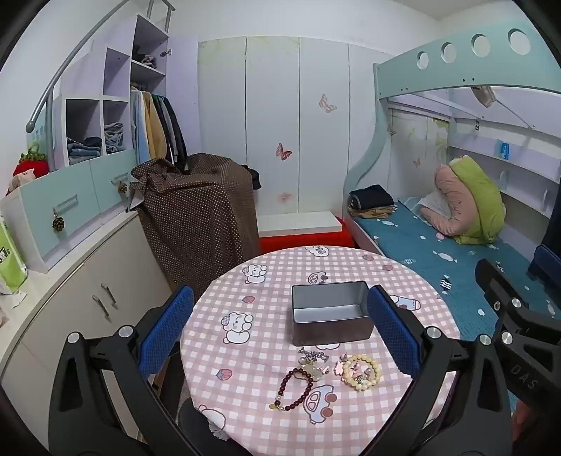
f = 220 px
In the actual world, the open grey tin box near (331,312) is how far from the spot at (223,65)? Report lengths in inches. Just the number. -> 65.8
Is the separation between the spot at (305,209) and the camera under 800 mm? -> No
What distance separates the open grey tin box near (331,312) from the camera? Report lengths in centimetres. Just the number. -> 39.8
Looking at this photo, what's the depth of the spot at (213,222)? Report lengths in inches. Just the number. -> 35.3
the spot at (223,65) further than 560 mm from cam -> Yes
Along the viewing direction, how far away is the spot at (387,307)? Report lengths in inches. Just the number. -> 3.3
